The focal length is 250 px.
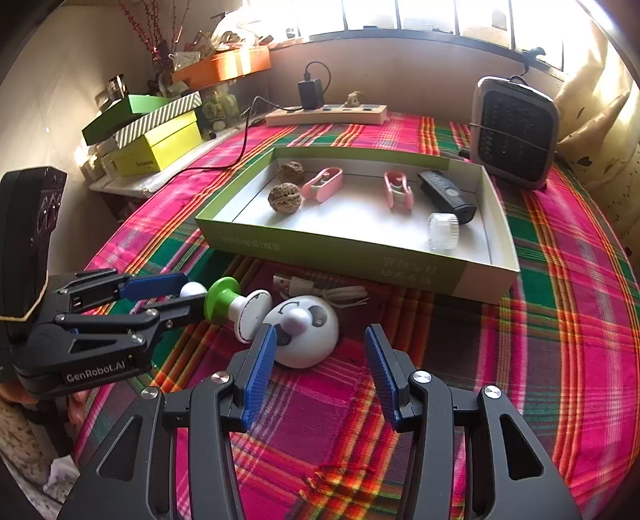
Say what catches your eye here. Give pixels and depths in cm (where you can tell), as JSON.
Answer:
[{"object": "clear cap", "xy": [442, 231]}, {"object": "green cardboard tray", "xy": [352, 256], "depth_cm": 15.2}, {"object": "green-and-white stamp", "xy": [236, 306], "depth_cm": 13.3}, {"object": "black remote", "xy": [446, 196], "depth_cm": 18.4}, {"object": "white panda dome", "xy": [302, 330], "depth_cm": 12.8}, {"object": "small heater", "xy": [514, 134]}]

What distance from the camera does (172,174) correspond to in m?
0.400

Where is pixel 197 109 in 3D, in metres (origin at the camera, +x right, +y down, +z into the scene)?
(-0.342, -0.452, 0.533)

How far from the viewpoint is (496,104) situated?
17.8 centimetres

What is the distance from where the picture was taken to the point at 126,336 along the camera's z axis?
8.9 cm

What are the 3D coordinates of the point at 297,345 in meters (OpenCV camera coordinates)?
(-0.011, 0.041, 0.127)

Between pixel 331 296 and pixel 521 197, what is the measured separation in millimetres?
266

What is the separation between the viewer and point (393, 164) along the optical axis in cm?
23.4

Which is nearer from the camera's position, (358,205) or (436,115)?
(358,205)

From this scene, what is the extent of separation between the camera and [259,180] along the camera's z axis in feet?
0.843

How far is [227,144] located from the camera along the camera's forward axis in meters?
0.430

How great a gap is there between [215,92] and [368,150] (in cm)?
51.9

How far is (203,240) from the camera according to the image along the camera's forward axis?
0.226 metres

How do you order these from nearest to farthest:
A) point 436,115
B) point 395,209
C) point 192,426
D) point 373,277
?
point 192,426
point 373,277
point 395,209
point 436,115

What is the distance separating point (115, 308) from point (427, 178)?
33.3 cm

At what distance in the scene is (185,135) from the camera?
1.457ft

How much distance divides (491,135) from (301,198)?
242mm

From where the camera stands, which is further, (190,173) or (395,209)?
(190,173)
